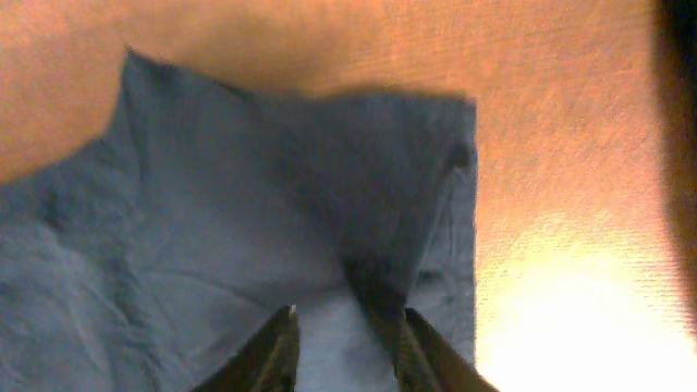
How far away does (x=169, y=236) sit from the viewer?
0.836 feet

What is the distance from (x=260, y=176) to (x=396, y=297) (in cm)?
11.9

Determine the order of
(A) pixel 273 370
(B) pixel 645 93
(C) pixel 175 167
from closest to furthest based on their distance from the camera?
(A) pixel 273 370 < (B) pixel 645 93 < (C) pixel 175 167

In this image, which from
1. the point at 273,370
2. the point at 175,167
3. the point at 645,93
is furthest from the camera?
the point at 175,167

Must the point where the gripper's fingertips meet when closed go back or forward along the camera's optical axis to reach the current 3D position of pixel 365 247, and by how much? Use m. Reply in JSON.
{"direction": "forward", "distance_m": 0.131}

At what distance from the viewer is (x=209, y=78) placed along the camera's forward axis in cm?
24.6

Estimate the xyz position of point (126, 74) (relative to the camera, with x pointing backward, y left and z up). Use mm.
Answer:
(-259, 162, 89)

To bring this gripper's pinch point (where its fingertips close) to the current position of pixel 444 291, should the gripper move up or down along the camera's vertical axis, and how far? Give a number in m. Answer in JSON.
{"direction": "down", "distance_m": 0.025}

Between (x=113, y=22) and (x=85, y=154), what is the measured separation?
0.10 meters

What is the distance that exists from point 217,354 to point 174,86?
19.3 centimetres

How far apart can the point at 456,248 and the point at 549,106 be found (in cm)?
9.9

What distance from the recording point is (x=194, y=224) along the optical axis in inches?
9.86

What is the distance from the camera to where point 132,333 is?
0.26m

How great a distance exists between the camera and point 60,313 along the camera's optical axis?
10.84 inches

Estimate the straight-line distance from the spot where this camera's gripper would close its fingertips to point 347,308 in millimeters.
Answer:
140

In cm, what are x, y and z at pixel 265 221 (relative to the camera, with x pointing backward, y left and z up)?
(-23.9, 5.4, -1.8)

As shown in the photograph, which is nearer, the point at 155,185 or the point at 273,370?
the point at 273,370

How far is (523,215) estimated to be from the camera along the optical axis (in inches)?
8.18

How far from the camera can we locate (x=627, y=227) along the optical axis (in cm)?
19.7

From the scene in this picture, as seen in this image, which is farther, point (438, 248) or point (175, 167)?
point (175, 167)

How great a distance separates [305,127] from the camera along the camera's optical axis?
0.23 metres

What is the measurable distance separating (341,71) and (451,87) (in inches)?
2.74

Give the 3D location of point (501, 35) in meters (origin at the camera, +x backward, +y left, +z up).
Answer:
(-0.208, -0.092, 0.094)

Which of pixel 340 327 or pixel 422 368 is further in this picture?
pixel 340 327

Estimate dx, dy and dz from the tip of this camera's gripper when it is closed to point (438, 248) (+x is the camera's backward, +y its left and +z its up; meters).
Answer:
(-0.123, -0.057, 0.001)

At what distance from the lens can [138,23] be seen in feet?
0.84

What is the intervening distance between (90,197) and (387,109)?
0.762 ft
